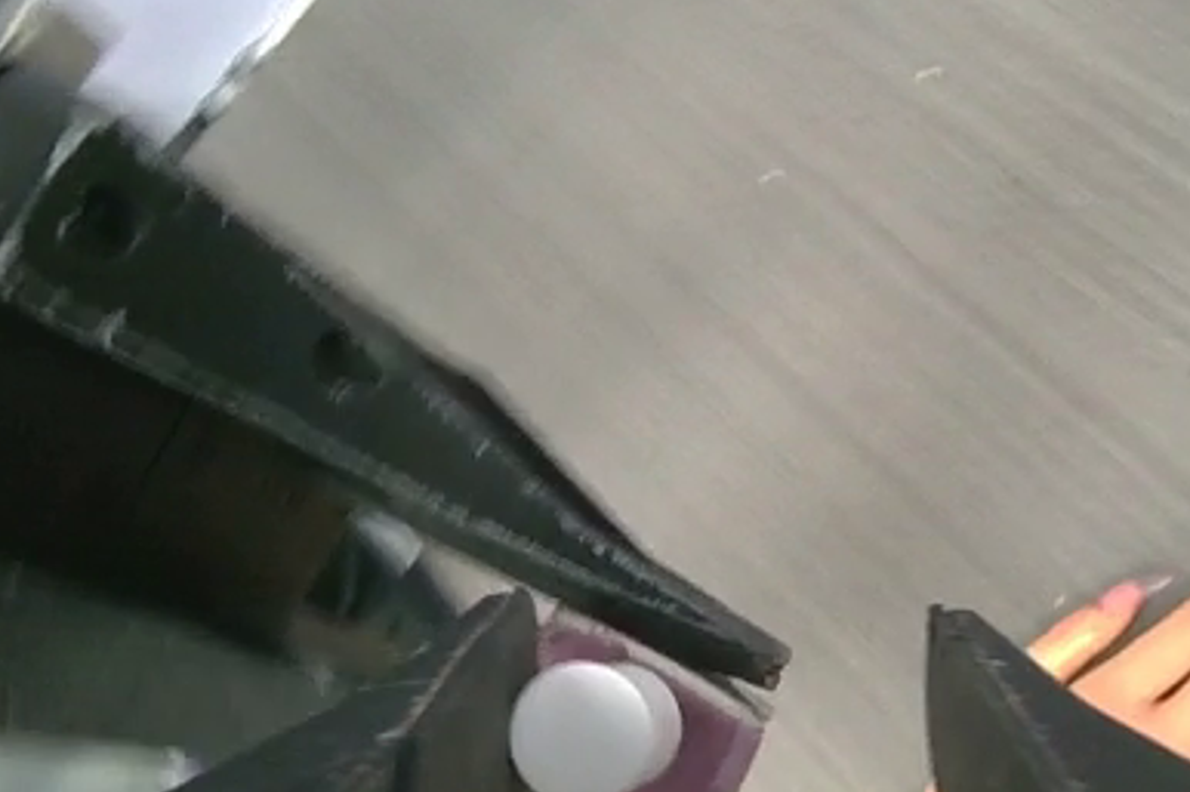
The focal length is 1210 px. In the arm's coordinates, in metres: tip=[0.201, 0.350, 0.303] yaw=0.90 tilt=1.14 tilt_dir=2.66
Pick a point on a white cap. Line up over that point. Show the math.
White cap: pixel (599, 731)
Spot straight below the gripper: (1064, 721)
Offset right in the picture ≈ -0.006 m
Offset up in the picture ≈ -0.013 m
Picture right, in the arm's axes = (cos(yaw), sin(yaw)) = (cos(0.90), sin(0.90)) = (0.622, 0.783)
Picture up, in the arm's axes = (-sin(yaw), cos(yaw)) = (-0.783, 0.622)
Move = offset right * picture right + offset up * picture up = -0.006 * (0.622, 0.783) + (-0.013) * (-0.783, 0.622) = (0.006, -0.013) m
Goal = tip + move = (0.201, 0.350) + (0.006, -0.013) = (0.207, 0.337) m
Length of the move = sqrt(0.006^2 + (-0.013)^2) = 0.014 m
Lined up already (within 0.02 m)? 0.014 < 0.02, so yes
